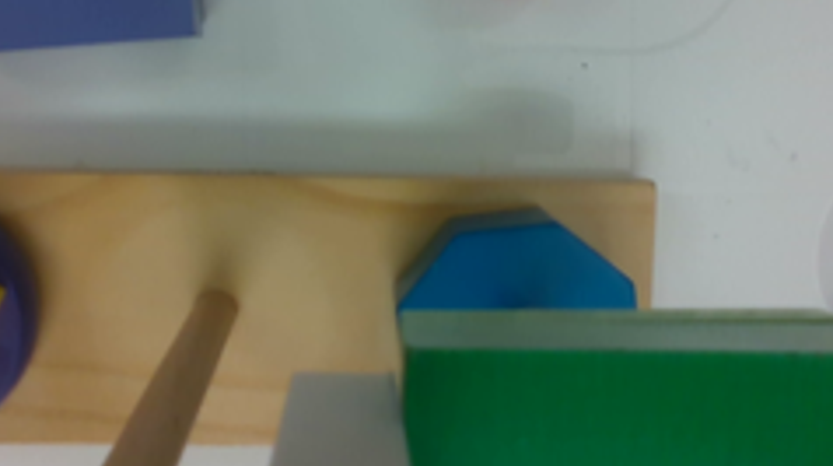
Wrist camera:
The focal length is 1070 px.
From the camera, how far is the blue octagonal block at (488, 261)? 0.311 metres
